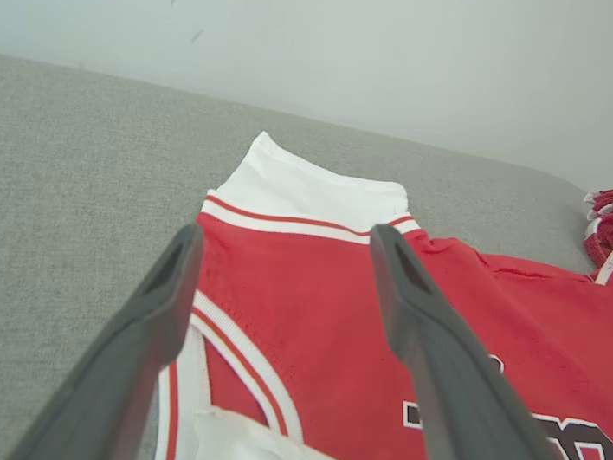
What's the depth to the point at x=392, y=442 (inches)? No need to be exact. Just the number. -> 8
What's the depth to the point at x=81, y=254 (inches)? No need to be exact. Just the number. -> 8
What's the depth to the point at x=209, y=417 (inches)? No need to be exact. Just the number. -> 7
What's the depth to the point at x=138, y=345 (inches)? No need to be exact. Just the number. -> 3
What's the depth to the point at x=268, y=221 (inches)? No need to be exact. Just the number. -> 10
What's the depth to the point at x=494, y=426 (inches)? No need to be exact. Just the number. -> 2
